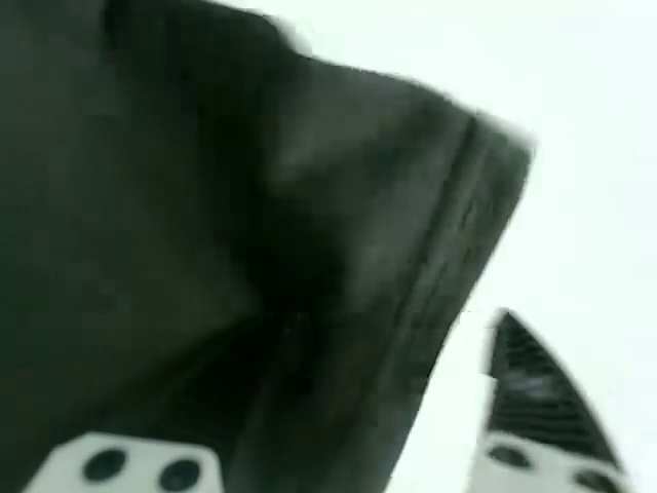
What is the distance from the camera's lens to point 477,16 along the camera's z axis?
19.7 cm

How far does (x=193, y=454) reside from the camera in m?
0.072

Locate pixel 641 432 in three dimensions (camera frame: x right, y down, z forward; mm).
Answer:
(146, 90, 223)

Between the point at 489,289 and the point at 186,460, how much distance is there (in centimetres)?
15.0

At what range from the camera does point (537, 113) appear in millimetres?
206

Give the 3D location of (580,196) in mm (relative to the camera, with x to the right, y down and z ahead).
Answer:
(110, -23, 212)

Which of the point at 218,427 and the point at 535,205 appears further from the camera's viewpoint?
the point at 535,205

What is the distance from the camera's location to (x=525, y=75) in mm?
204

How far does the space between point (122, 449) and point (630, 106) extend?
25.5 cm

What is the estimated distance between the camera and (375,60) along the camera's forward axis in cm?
17.8

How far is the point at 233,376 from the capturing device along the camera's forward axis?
98mm

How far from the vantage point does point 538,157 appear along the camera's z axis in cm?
20.6

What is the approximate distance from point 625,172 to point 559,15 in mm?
80

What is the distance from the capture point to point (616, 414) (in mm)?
218

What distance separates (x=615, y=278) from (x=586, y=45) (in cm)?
11.1

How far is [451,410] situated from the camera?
0.608 ft

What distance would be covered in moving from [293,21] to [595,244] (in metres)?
0.165

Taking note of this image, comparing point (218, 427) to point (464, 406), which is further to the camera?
point (464, 406)

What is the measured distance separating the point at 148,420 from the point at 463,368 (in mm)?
136

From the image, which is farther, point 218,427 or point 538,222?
point 538,222

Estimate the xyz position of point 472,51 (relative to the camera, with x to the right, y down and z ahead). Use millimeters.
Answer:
(56, -82, 195)
